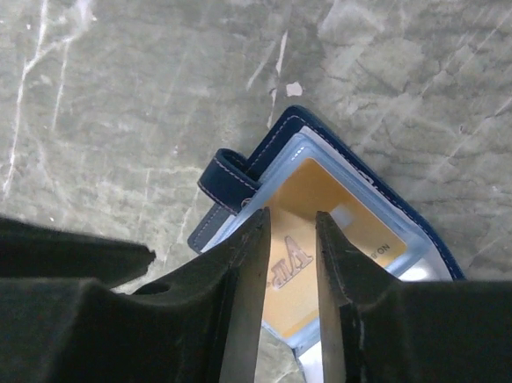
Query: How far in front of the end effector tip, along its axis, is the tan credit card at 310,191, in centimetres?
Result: I'd say 1.1 centimetres.
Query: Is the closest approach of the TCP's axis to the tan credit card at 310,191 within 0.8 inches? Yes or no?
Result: yes
